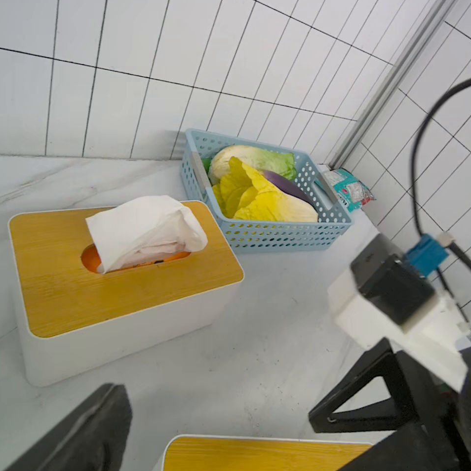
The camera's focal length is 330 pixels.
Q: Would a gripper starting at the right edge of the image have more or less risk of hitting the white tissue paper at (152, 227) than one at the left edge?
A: less
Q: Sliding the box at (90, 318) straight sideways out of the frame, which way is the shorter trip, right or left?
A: left
